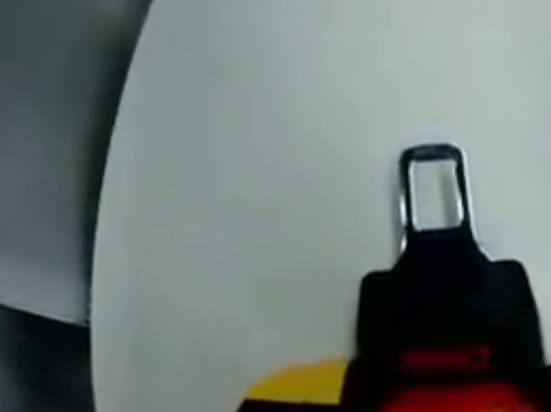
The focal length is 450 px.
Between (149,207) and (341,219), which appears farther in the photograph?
(149,207)

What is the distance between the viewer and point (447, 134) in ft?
0.485

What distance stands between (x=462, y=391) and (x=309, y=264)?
0.066 meters

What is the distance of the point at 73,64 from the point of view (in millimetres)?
228

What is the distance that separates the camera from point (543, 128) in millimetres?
135

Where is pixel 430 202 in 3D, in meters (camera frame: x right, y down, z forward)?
(0.050, -0.001, 0.141)

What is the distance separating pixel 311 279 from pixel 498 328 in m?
0.063

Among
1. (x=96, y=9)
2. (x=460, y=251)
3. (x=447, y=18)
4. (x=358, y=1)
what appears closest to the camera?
(x=460, y=251)

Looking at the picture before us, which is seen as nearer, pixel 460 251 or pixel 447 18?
pixel 460 251

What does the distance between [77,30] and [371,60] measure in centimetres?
17.6

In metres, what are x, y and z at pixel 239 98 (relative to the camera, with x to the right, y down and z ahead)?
(-0.017, -0.044, 0.188)

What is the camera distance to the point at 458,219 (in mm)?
135

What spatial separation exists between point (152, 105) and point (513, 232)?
166mm

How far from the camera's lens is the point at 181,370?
151mm

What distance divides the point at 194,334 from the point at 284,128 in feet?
0.275

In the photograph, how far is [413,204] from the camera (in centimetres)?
14.2

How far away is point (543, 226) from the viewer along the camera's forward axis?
124mm

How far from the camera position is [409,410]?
0.100 meters

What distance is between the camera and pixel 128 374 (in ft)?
0.519

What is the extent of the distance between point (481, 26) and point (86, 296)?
0.211m

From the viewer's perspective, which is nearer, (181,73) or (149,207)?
(149,207)

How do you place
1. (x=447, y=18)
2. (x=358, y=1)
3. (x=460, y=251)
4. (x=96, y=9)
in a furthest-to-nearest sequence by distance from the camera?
(x=96, y=9) → (x=358, y=1) → (x=447, y=18) → (x=460, y=251)

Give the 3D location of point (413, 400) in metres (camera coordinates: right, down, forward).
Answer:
(0.031, 0.049, 0.101)
